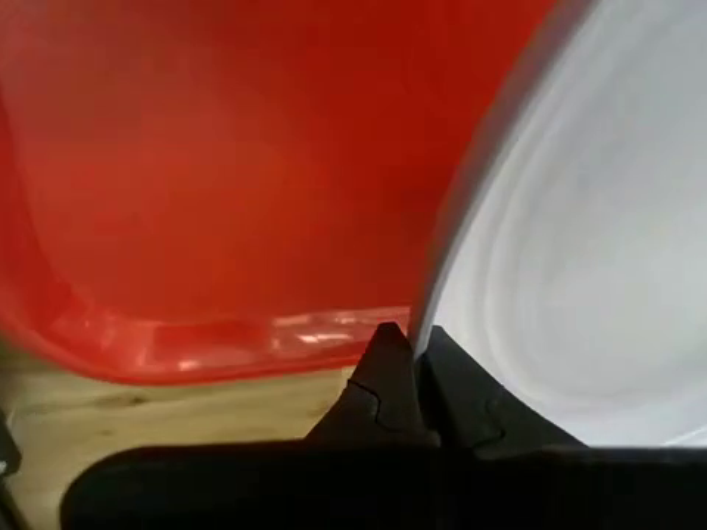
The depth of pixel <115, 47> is 16 cm.
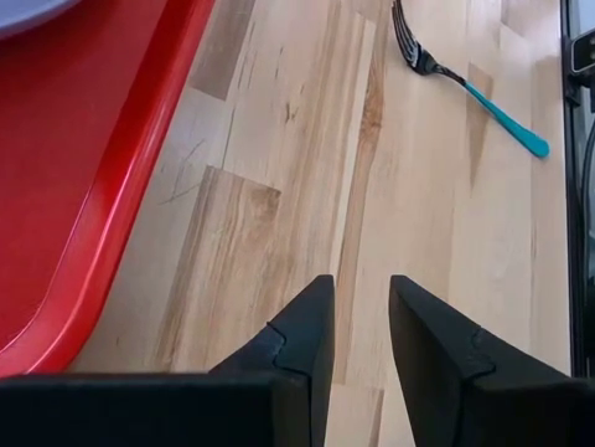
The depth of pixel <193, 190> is 21 cm.
